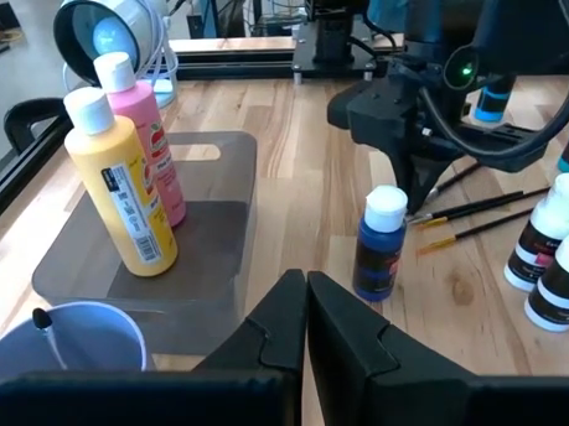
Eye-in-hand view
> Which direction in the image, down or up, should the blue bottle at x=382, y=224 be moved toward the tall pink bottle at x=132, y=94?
up
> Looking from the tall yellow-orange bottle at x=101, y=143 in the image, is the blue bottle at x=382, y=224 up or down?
down
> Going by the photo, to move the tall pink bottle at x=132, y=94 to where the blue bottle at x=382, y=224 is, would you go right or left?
right
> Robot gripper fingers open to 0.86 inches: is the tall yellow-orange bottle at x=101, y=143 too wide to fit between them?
yes
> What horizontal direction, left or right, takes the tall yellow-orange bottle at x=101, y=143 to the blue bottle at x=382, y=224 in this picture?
right
